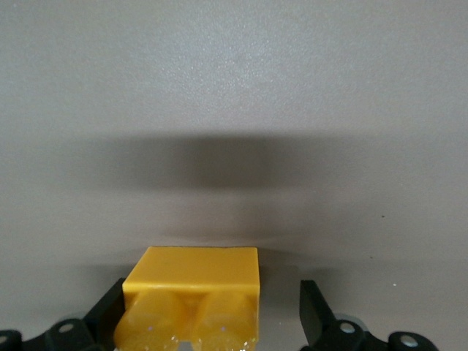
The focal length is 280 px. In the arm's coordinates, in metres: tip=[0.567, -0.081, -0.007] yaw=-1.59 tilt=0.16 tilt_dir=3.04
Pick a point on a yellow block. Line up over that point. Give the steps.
Yellow block: pixel (195, 295)
Going straight down, the gripper lands at: (218, 283)
Offset right in the image ≈ -0.007 m
Offset up in the image ≈ 0.017 m, ignoring height (the point only appears below the landing spot because of the viewpoint)
Image right, in the arm's axes = (cos(yaw), sin(yaw)) = (cos(-1.59), sin(-1.59)) = (-0.019, -1.000)
Image up, in the arm's axes = (-sin(yaw), cos(yaw)) = (1.000, -0.019)
Move = offset right · image right + offset up · image up = -0.007 · (-0.019, -1.000) + 0.017 · (1.000, -0.019) = (0.017, 0.007) m
New position = tip + move = (0.567, -0.081) + (0.017, 0.007) = (0.584, -0.074) m
Distance to move = √(0.017² + 0.007²) = 0.018 m
Already lined up (within 0.02 m)? 0.018 < 0.02, so yes
